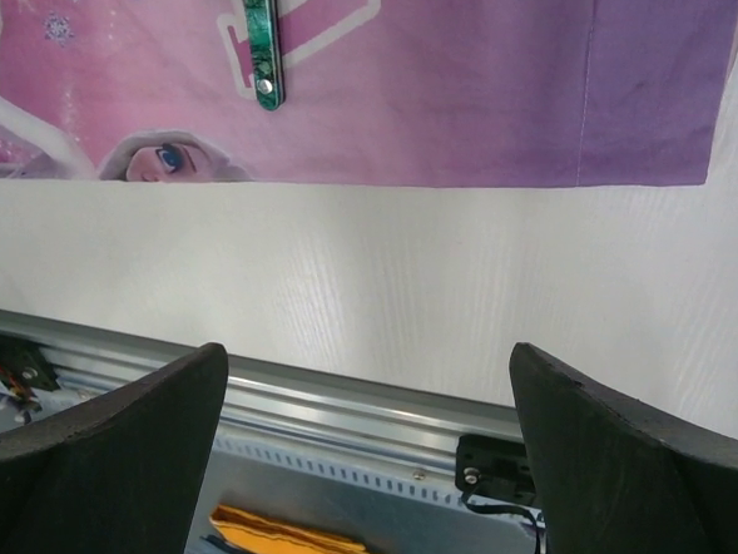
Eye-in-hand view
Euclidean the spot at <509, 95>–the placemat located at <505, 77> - 0.3in.
